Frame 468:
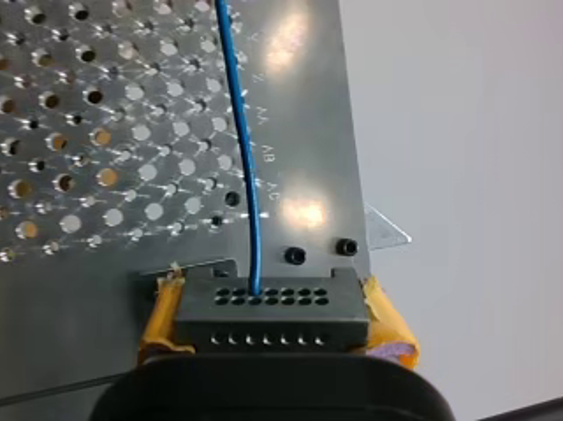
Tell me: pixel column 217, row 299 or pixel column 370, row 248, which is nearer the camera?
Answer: Of pixel column 217, row 299 and pixel column 370, row 248, the shallower in depth is pixel column 217, row 299.
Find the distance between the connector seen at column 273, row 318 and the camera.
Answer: The connector seen at column 273, row 318 is at a depth of 10.9 cm.
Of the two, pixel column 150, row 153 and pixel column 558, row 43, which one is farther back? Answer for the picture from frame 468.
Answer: Comparing pixel column 558, row 43 and pixel column 150, row 153, the more distant object is pixel column 558, row 43.
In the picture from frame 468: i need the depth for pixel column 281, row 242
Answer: The camera is separated from pixel column 281, row 242 by 28.1 cm.
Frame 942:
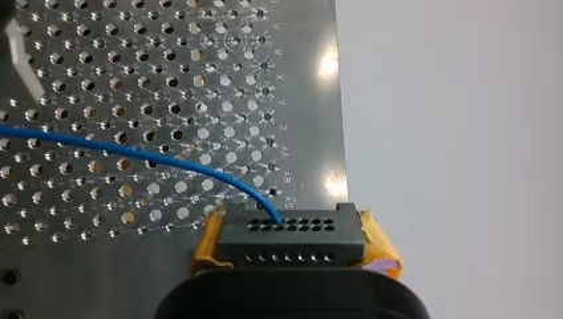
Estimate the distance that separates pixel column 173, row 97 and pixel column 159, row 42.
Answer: The direct distance between pixel column 173, row 97 and pixel column 159, row 42 works out to 4.4 cm.
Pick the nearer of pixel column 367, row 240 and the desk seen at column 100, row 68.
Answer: Between pixel column 367, row 240 and the desk seen at column 100, row 68, the one more in the foreground is pixel column 367, row 240.
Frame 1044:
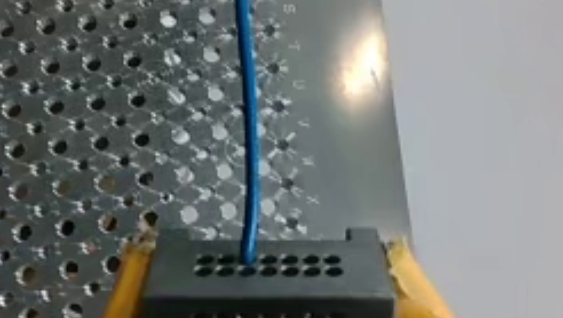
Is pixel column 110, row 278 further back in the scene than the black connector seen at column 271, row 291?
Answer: Yes
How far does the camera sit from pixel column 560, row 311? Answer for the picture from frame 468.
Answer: Seen from the camera, pixel column 560, row 311 lies at a depth of 35.9 cm.
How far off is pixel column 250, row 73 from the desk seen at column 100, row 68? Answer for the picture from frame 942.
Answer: The estimated distance from pixel column 250, row 73 to the desk seen at column 100, row 68 is 11.1 cm.
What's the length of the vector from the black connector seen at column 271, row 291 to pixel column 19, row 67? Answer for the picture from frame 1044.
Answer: The segment joining the black connector seen at column 271, row 291 and pixel column 19, row 67 has a length of 26.6 cm.
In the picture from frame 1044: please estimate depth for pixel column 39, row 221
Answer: Pixel column 39, row 221 appears at a camera distance of 32.7 cm.
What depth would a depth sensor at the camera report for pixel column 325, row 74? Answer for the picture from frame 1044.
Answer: Seen from the camera, pixel column 325, row 74 lies at a depth of 35.8 cm.
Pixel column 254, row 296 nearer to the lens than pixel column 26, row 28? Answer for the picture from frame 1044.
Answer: Yes
